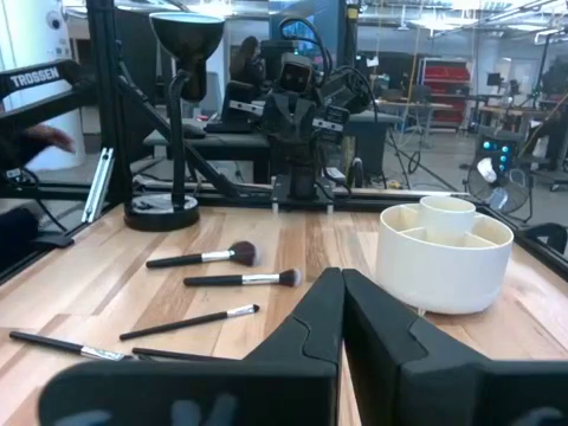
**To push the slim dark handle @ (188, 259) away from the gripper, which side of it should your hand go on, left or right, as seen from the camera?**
Right.

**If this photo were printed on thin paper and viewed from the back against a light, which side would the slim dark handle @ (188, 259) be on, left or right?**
Right.

